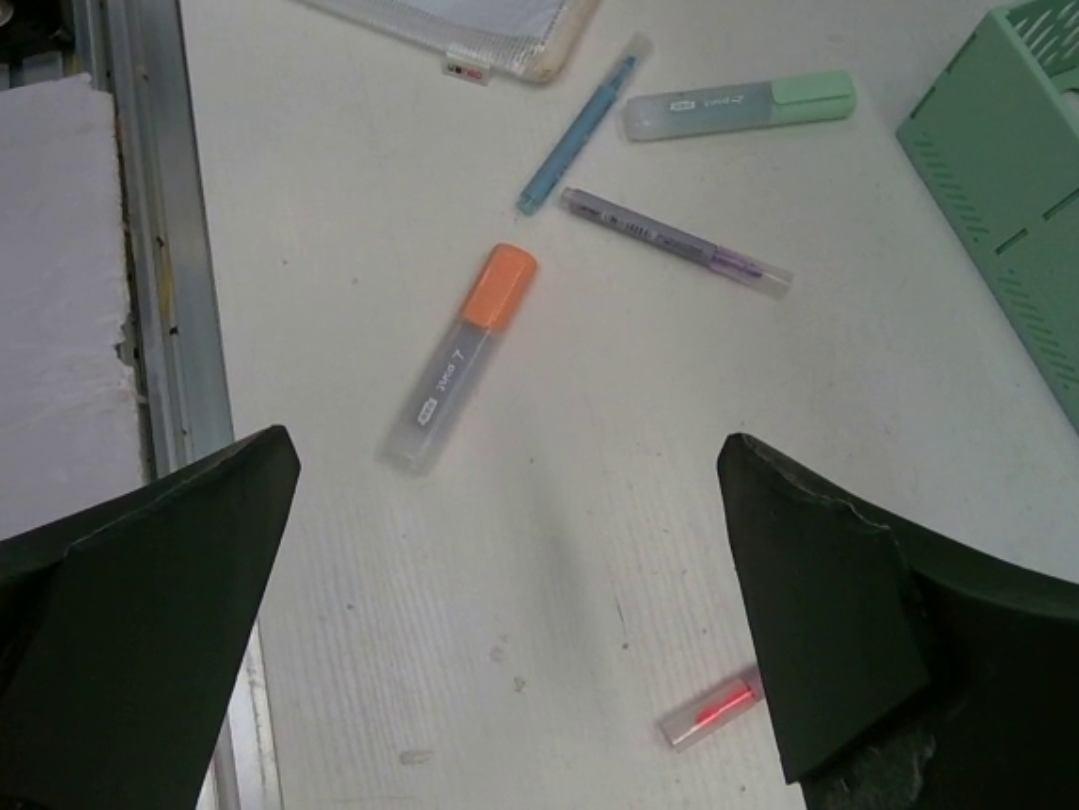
Could you tell me the width of the orange-capped highlighter at (466, 356)?
1. 2.5 cm
2. 1.4 cm
3. 8.0 cm
4. 4.4 cm
-> 1
Work out how far the metal rail at (151, 245) is from the red core at (710, 711).
1. 34.9 cm
2. 58.8 cm
3. 99.0 cm
4. 166.8 cm
-> 1
What's the distance from my viewpoint to the red core at (710, 711)?
1. 51.8 cm
2. 30.5 cm
3. 88.1 cm
4. 149.9 cm
-> 2
From where this photo was taken, how far away is the blue pen at (584, 125)?
1. 37.7 cm
2. 68.4 cm
3. 225.9 cm
4. 124.3 cm
-> 1
Sanity check: how long is the green highlighter at (737, 104) really?
1. 11.8 cm
2. 17.6 cm
-> 1
Depth reading at the green slotted file rack at (1046, 189)?
1. 30.6 cm
2. 21.8 cm
-> 1
What is the maximum extent of the orange-capped highlighter at (466, 356)?
1. 11.6 cm
2. 22.8 cm
-> 1
